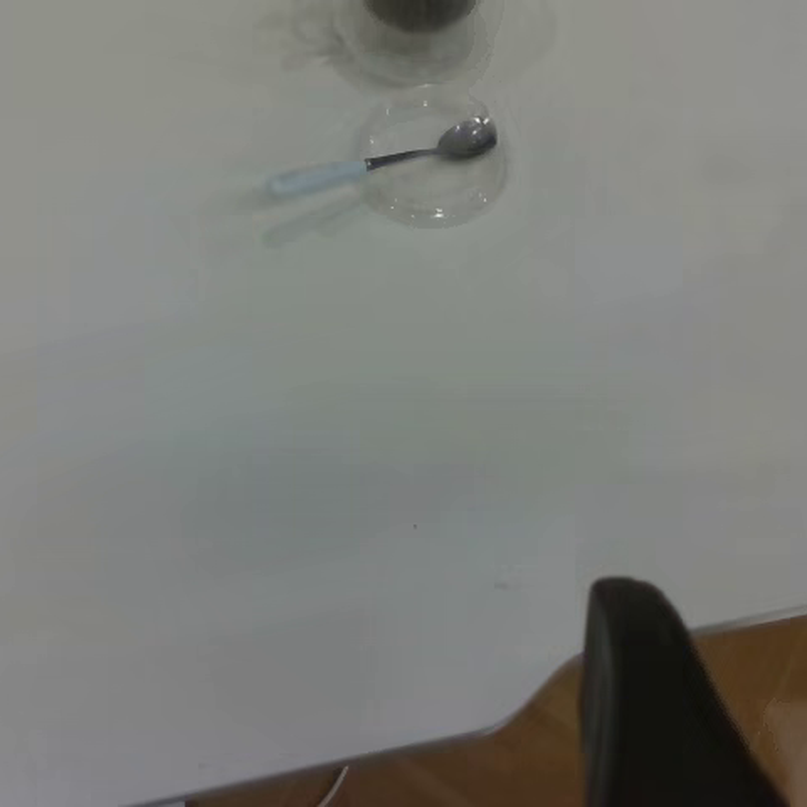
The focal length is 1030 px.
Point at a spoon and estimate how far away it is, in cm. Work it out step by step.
Location: (473, 135)
Endpoints: (274, 196), (495, 131)
Apparent span = sqrt((495 - 274)^2 + (196 - 131)^2) = 230 px
True span: about 12.9 cm
Depth = focal length * true span / apparent span = 1030 * 12.9 / 230 = 57.8 cm
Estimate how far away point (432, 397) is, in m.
0.513
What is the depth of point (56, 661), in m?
0.457
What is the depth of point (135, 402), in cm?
51.2
